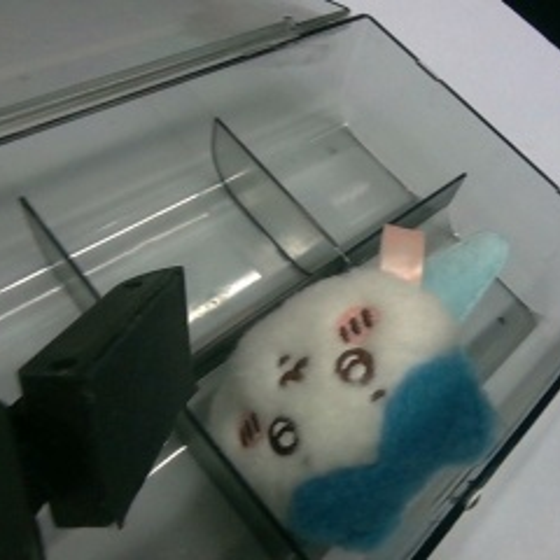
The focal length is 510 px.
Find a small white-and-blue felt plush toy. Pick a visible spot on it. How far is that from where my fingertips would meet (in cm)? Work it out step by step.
Where the fingertips would meet: at (381, 314), depth ≈ 11.4 cm
Small white-and-blue felt plush toy: at (351, 407), depth ≈ 10.3 cm
Ahead = object depth - fingertip depth = 10.3 - 11.4 = -1.1 cm
Right of the fingertips ≈ -0.7 cm
Down from the fingertips ≈ 1.8 cm
Straight-line distance = √(ahead² + right² + down²) = √((-1.1)² + (-0.7)² + 1.8²) = 2.2 cm
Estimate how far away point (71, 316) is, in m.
0.137
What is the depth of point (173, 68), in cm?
13.7
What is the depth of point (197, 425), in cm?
10.8
